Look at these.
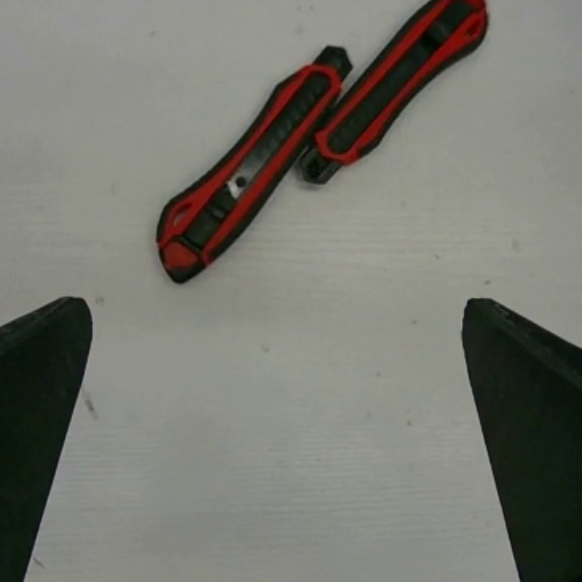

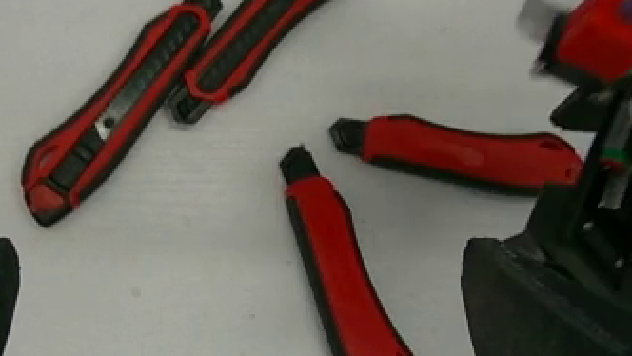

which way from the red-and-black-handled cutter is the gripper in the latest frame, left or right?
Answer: right
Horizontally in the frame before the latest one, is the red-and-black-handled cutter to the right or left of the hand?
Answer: right
